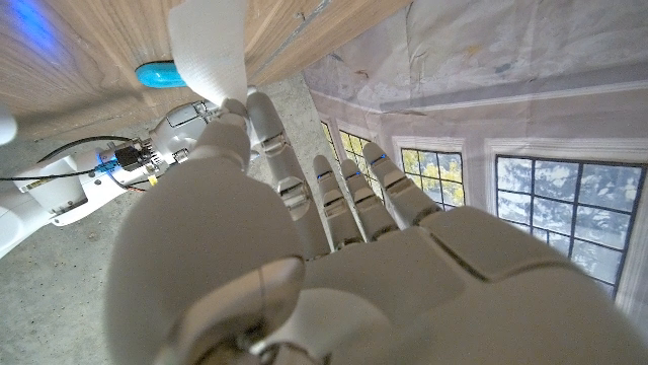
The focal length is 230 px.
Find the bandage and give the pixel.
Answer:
[208,46]

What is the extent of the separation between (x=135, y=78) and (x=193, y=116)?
0.088 m

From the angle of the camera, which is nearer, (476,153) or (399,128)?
(476,153)

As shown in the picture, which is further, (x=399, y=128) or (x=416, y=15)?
(x=399, y=128)

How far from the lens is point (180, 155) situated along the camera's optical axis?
0.406 metres

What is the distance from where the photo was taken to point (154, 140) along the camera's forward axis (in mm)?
382

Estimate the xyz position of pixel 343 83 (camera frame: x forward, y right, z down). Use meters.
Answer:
(0.727, 0.080, -0.310)

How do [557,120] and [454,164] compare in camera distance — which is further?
[454,164]

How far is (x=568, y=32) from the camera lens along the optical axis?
309mm

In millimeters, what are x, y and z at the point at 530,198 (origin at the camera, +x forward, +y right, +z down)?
(417, 391, 17)

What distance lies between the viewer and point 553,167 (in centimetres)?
37.2

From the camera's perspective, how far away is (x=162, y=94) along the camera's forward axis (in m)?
0.479

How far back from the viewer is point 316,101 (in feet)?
2.941

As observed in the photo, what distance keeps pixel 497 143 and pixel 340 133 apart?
1.662ft

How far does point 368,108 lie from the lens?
2.219 feet

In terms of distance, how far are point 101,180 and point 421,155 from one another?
643mm

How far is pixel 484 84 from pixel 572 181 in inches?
7.86

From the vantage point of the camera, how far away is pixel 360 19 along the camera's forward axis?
1.488 feet
